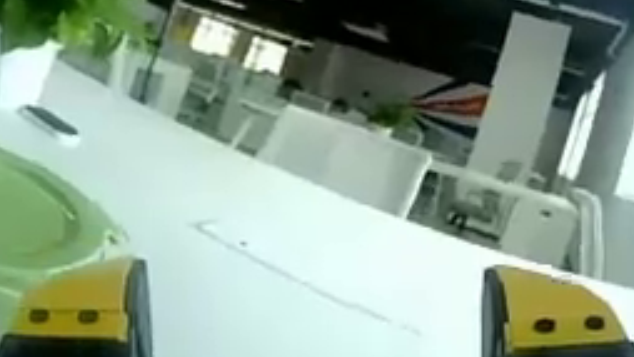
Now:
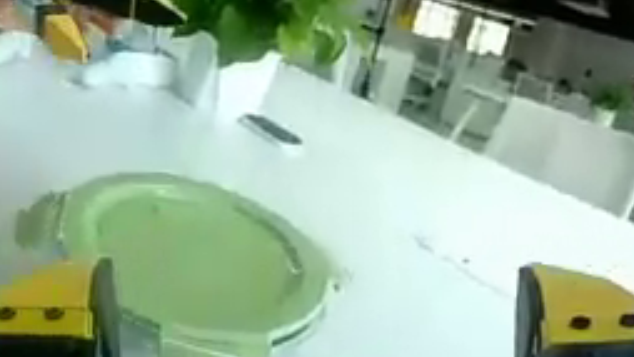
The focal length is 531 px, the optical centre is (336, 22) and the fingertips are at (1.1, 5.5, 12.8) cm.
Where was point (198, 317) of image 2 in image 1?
out of view
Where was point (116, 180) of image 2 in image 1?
out of view
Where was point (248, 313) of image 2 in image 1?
[27, 252]
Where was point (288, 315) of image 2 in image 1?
[65, 257]
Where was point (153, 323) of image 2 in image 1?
out of view
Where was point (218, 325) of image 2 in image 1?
out of view
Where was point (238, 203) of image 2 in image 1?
[19, 164]
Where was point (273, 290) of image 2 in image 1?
[52, 235]
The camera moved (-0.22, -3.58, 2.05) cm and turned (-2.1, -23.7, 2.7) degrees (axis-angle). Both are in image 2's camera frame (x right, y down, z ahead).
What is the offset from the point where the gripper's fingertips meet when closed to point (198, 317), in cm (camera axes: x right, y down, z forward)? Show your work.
In image 1: out of view, so can't triangulate
Depth by eye ≈ 21.7 cm
Right of the camera ≈ -6.5 cm
Down from the camera ≈ 14.0 cm
From the fingertips = (right, down, depth) - fingertips = (-6.5, 14.0, 21.7) - (1.1, 5.5, 12.8) = (-7.6, 8.5, 8.9) cm
If I closed now, would that point be between the fingertips? no
